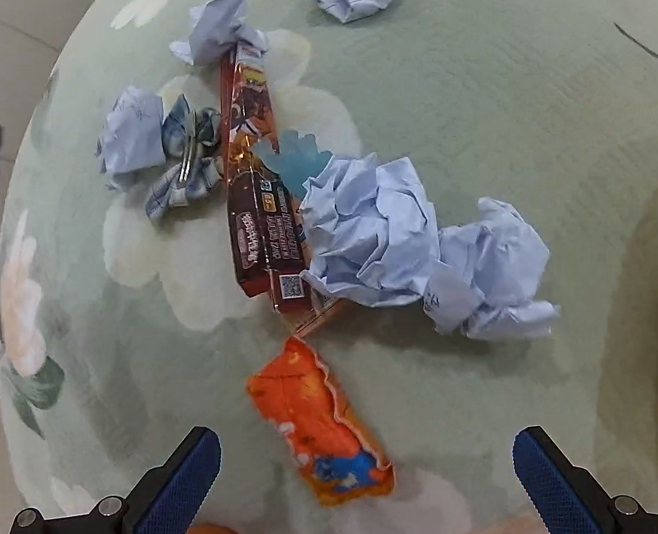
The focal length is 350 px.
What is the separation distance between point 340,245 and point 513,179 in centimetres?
8.8

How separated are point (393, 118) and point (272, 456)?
0.581 ft

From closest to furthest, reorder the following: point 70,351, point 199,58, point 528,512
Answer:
point 528,512, point 199,58, point 70,351

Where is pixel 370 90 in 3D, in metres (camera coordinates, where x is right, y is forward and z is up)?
(0.019, 0.165, 0.093)

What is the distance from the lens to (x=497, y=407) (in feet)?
0.421

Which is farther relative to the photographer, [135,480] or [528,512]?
[135,480]

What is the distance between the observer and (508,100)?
14.4 centimetres

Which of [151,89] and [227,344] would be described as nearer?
[227,344]

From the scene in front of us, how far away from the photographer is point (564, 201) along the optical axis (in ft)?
0.429

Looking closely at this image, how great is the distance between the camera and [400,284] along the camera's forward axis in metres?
0.115

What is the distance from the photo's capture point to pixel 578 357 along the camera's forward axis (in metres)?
0.120

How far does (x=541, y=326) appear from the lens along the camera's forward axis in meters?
0.106

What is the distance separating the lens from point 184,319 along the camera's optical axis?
0.180 metres

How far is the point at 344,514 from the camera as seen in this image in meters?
0.141

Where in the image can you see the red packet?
(258,182)

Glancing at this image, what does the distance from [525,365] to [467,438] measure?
41mm

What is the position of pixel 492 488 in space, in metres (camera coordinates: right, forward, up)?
(0.073, 0.123, -0.098)

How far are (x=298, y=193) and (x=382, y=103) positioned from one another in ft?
0.223

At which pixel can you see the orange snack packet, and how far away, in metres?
[327,427], 0.126 metres
